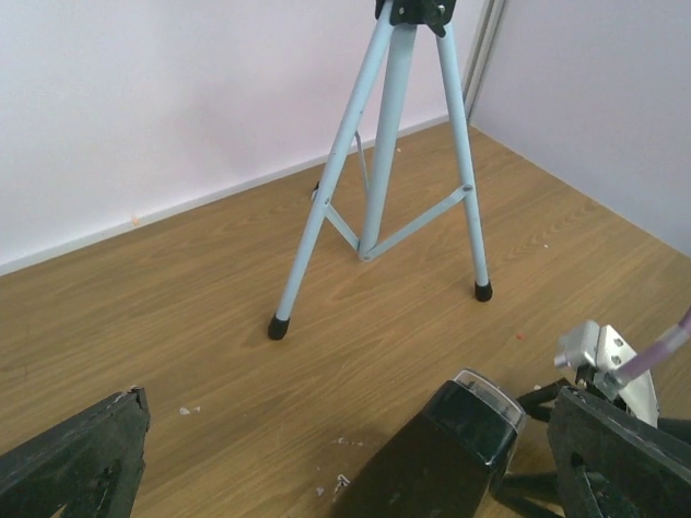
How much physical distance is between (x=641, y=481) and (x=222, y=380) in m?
0.382

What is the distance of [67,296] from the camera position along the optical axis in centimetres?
45.2

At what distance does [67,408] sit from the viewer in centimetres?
37.0

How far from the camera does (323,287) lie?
492 mm

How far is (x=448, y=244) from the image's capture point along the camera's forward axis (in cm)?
56.1

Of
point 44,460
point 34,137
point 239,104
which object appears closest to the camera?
point 44,460

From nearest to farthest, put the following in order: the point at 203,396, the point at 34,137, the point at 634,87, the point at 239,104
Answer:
the point at 203,396 → the point at 34,137 → the point at 239,104 → the point at 634,87

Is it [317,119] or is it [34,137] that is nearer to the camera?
[34,137]

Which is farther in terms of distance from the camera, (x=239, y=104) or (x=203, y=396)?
(x=239, y=104)

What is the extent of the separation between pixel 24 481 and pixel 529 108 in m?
0.836

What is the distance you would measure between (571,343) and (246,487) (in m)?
0.269

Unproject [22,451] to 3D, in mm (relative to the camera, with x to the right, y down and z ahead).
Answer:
(-50, 30, 65)

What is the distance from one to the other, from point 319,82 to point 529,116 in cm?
38.9

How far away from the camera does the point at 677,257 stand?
0.583 meters

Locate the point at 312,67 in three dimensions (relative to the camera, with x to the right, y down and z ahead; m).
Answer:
(-0.046, -0.263, 0.588)

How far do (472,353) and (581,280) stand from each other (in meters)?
0.198

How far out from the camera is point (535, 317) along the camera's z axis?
0.488m

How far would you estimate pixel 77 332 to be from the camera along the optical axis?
0.423m

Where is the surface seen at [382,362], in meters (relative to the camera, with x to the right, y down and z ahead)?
(0.037, 0.104, 0.431)

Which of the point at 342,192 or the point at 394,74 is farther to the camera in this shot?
the point at 342,192

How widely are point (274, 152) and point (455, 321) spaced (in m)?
0.362

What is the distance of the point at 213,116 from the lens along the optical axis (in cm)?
54.4

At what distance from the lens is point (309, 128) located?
2.146 ft
